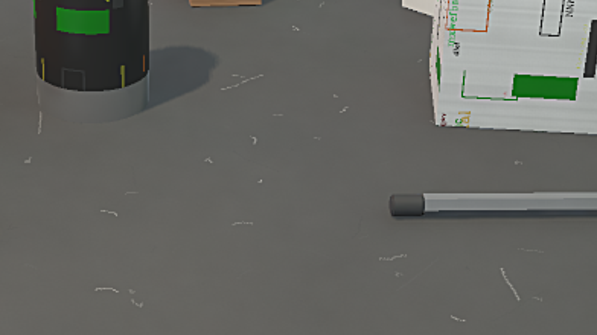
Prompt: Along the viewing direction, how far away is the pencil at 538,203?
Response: 0.522 m

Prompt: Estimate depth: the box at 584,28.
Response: 0.566 m

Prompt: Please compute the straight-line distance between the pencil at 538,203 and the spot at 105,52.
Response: 0.190 m

